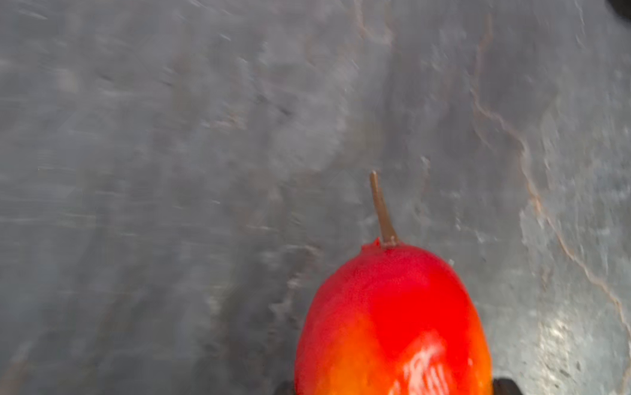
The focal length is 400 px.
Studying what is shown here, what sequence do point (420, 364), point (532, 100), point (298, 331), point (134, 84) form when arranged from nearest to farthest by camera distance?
1. point (420, 364)
2. point (298, 331)
3. point (532, 100)
4. point (134, 84)

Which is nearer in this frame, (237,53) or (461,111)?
(461,111)

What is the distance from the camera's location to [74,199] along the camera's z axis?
24.7 cm

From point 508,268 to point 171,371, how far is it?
0.170 meters

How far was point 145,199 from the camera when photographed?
24.2cm

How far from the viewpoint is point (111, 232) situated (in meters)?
0.236

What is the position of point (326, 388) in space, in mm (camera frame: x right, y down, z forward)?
(3, 34, 81)

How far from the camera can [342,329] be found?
8.4cm

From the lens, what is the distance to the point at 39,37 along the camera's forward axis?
297mm

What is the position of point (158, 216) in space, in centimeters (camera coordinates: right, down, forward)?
(-8.1, 0.9, 23.7)

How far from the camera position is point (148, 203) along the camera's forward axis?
0.240 m

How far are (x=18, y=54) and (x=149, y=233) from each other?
0.511 feet

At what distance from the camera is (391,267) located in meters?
0.090

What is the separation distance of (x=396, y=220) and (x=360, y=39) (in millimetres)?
124

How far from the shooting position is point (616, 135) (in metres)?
0.220

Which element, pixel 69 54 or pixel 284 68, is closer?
pixel 284 68

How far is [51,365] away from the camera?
0.215m

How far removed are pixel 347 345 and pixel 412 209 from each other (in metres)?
0.147

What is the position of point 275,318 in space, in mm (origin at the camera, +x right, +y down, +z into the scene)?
(-17, 55, 207)

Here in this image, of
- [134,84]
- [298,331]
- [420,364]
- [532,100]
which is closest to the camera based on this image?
[420,364]

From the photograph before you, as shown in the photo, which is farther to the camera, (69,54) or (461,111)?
(69,54)

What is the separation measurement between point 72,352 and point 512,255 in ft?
0.717

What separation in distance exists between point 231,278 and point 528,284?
0.153 metres
